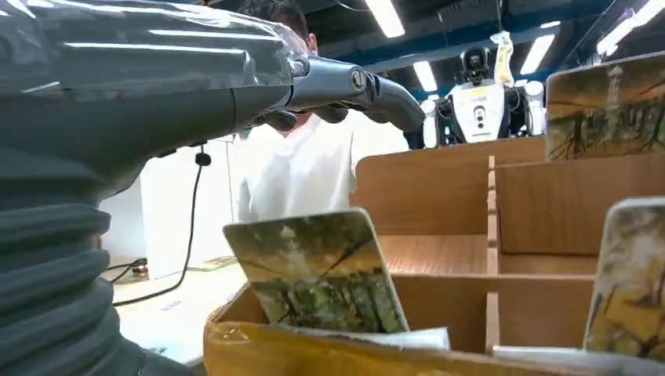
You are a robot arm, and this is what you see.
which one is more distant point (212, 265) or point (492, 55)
Point (492, 55)
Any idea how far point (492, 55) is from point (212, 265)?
2.03 metres
